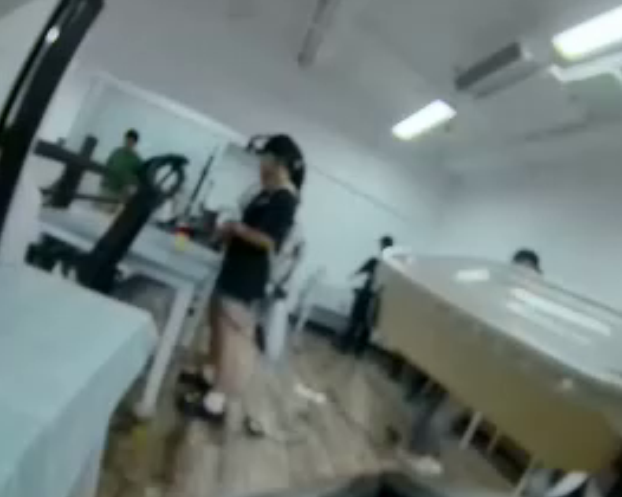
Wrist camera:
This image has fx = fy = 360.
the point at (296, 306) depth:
177.6 inches.
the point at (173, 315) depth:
57.2 inches.
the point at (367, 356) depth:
170.7 inches.
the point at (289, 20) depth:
153.5 inches.
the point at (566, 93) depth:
86.6 inches.
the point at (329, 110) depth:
187.0 inches.
